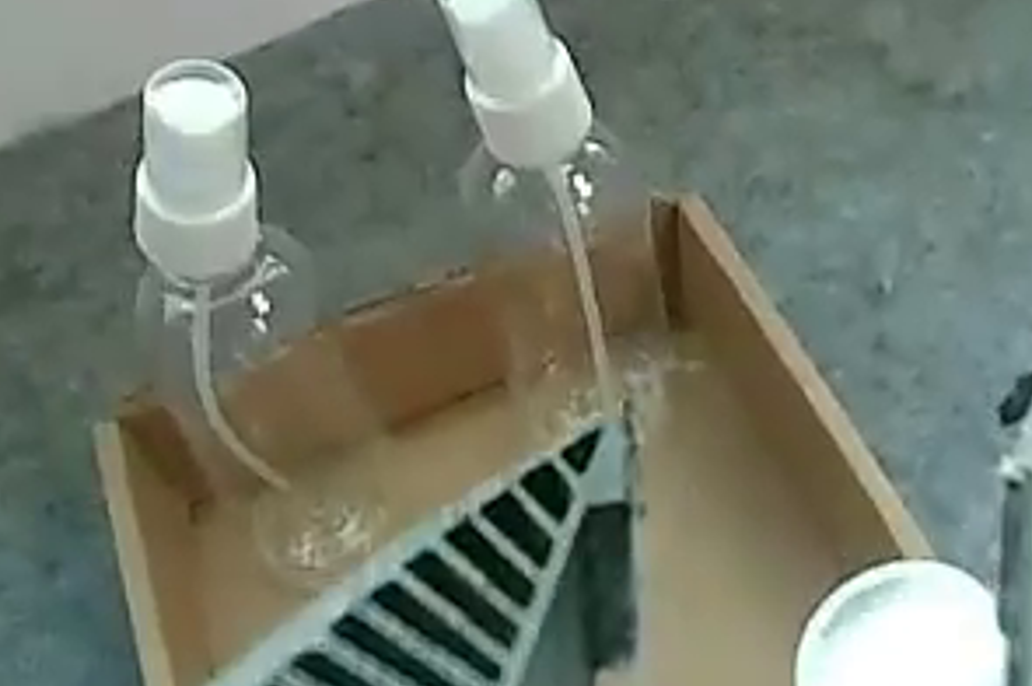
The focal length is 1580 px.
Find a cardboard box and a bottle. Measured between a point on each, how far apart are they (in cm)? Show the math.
Cardboard box: at (736, 589), depth ≈ 36.4 cm
Bottle: at (271, 404), depth ≈ 34.1 cm
Offset in the image plane ≈ 11.1 cm
Depth offset = 36.4 - 34.1 = 2.3 cm
Straight-line distance = √(offset in the image plane² + depth offset²) = √(11.1² + 2.3²) = 11.3 cm
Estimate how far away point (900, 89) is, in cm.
47.5
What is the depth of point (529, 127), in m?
0.314
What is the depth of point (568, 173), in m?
0.330
